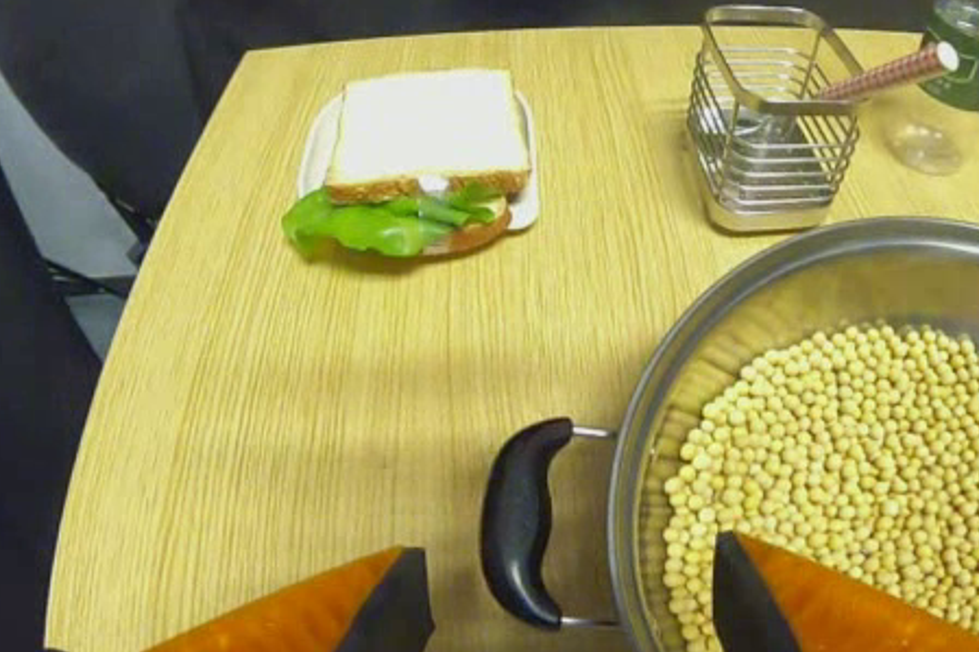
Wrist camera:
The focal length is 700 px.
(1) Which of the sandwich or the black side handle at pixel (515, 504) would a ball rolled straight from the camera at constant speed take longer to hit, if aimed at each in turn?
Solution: the sandwich
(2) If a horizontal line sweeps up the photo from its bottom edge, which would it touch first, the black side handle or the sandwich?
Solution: the black side handle
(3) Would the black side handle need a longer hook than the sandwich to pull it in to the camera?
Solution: no
